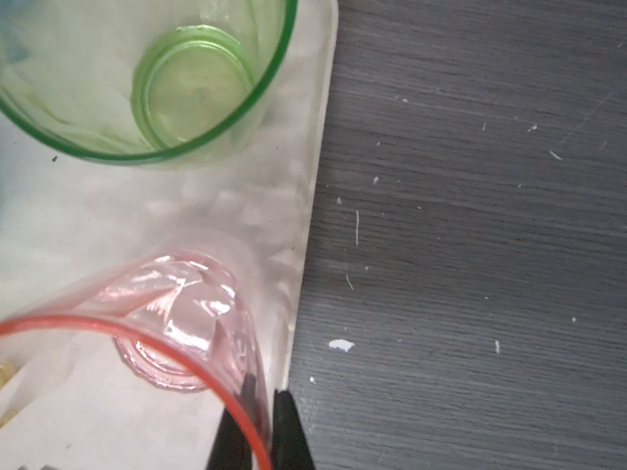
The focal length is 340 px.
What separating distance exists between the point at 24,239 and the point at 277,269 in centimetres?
12.3

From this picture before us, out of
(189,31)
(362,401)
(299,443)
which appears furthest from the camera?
(362,401)

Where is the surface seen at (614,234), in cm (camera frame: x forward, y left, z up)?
(19.5, -15.5, 0.1)

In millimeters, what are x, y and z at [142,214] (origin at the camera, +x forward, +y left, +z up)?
(161, 84, 10)

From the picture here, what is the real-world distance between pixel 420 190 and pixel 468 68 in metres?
0.06

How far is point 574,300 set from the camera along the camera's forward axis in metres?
0.20

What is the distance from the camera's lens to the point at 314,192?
17.0 centimetres

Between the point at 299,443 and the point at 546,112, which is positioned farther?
the point at 546,112

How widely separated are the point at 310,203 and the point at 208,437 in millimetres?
120

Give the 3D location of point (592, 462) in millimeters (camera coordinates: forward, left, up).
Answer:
(202, -143, -109)

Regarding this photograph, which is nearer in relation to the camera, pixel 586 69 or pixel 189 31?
pixel 189 31

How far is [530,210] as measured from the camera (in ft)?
0.62

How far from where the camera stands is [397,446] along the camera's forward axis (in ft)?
0.62

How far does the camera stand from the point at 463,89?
18.0 cm

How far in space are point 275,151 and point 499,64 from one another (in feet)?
0.40

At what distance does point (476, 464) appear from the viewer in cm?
19.5

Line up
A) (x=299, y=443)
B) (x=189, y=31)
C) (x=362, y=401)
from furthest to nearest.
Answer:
(x=362, y=401), (x=189, y=31), (x=299, y=443)

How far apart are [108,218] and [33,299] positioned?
0.05 metres

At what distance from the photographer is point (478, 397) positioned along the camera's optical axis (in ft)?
0.63

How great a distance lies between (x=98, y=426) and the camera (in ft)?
0.54

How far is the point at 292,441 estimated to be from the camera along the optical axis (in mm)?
76

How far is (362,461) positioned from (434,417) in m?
0.04

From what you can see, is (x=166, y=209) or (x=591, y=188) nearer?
(x=166, y=209)
